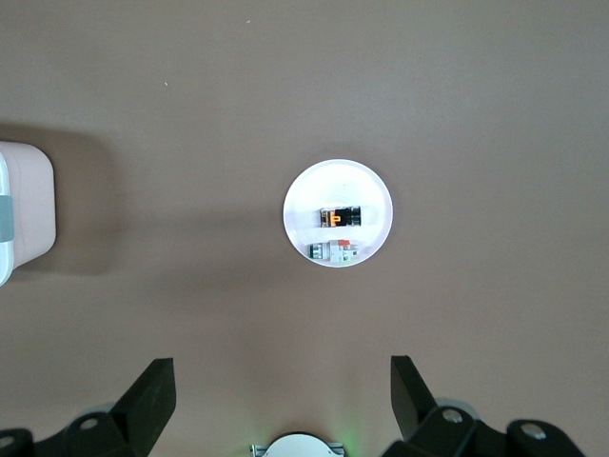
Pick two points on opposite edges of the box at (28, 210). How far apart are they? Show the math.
True span ≈ 19.0 cm
Opposite edges: (28, 145), (28, 261)
Span in pixels = 261 - 145 = 116 px
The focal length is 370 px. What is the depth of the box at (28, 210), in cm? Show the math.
Distance from the camera = focal length * true span / span in pixels = 370 * 19.0 / 116 = 60.6 cm
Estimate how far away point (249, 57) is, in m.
0.594
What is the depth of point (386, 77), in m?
0.594
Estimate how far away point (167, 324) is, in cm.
69.3
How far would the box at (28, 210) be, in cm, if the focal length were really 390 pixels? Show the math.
Distance from the camera = focal length * true span / span in pixels = 390 * 19.0 / 116 = 63.9 cm
